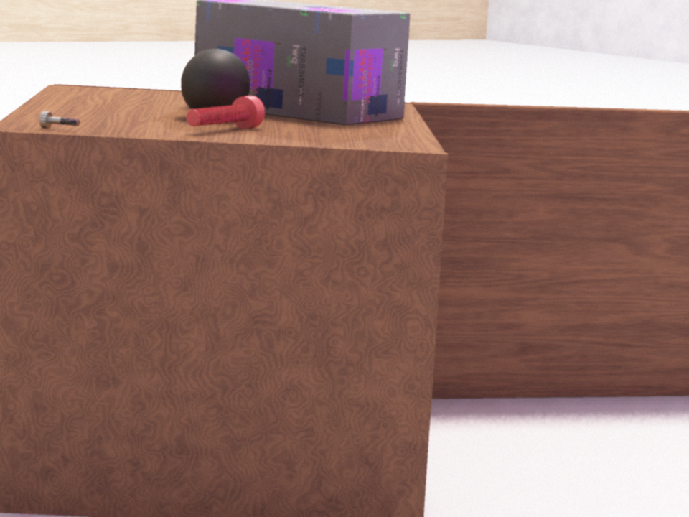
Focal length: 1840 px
In camera coordinates, the bolt located at column 236, row 113 has a depth of 107.1 cm.
Seen from the camera, the box located at column 313, row 57 lies at a depth of 114.2 cm.
From the look of it, the point at column 186, row 415 is 104.1 cm from the camera.
The estimated depth of the ball located at column 214, row 80 from the camera is 110.4 cm.
The camera is separated from the point at column 563, row 344 by 136.0 cm.
In the comparison between the point at column 207, row 381 and the point at column 644, row 370, the closer to the camera is the point at column 207, row 381.
In this image, the depth of the point at column 145, row 143 is roughly 101.2 cm.
In the real scene, the box located at column 313, row 57 and the point at column 563, row 344 are separated by 34.0 cm, point to point.
